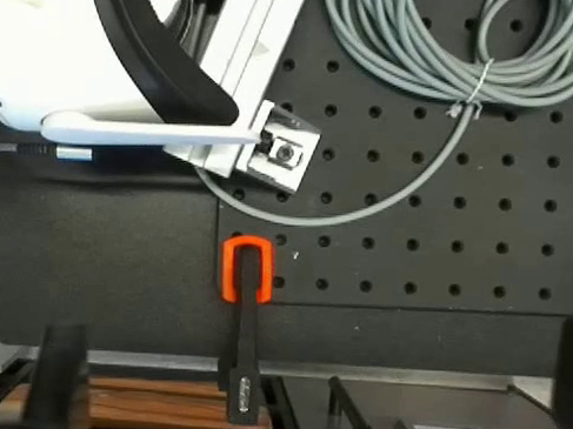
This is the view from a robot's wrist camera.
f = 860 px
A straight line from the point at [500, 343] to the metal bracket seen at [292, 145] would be 174 millimetres long.
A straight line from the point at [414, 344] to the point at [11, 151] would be 271 millimetres long.
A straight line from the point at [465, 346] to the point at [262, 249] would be 136 millimetres long.
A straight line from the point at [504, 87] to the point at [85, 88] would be 243 millimetres long.
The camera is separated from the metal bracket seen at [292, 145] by 505 millimetres.
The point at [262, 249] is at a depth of 513 millimetres.
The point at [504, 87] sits 515 millimetres from the camera.
